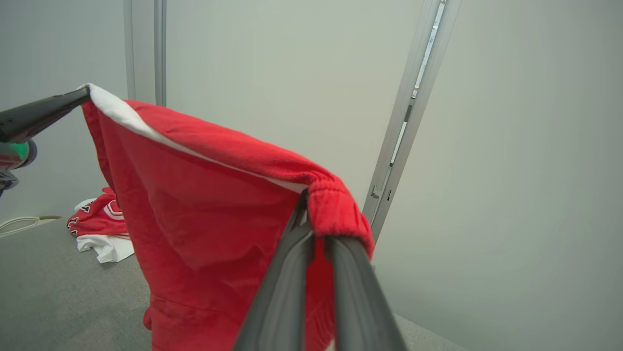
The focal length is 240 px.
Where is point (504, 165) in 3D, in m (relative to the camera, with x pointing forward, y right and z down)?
(0.491, 0.401, -0.018)

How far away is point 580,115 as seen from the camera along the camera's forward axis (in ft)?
1.356

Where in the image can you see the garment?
(204,214)

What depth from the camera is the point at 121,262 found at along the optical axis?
1.336ft

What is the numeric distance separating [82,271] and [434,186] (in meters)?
0.703

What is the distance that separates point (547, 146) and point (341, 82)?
44.9 cm

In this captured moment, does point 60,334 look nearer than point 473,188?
Yes

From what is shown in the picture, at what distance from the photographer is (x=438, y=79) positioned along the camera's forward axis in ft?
1.659

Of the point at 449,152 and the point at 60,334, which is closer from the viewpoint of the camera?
the point at 60,334

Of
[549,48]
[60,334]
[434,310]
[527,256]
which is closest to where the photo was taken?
[60,334]

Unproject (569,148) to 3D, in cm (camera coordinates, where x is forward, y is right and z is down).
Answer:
(43.5, 48.8, -4.8)

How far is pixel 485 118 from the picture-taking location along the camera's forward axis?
0.486 m

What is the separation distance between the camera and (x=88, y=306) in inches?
12.95

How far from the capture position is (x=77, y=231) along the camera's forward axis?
426mm

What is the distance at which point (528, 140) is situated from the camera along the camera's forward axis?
461 mm

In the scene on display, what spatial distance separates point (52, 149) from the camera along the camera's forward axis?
0.677m

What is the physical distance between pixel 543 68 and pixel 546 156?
0.166m

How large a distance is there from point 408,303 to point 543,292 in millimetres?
309
